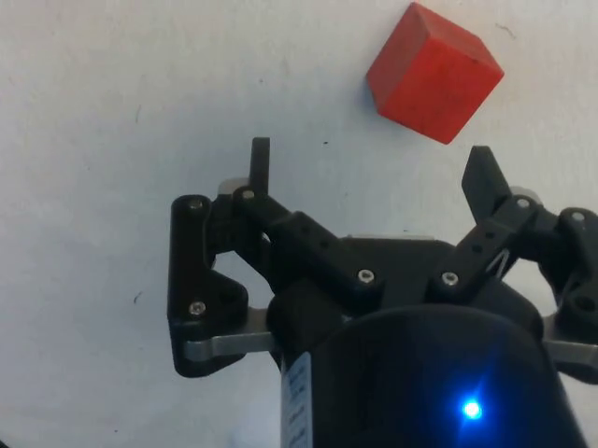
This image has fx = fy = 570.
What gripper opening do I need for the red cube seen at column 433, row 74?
6.6 centimeters
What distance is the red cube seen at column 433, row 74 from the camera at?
29.5 centimeters
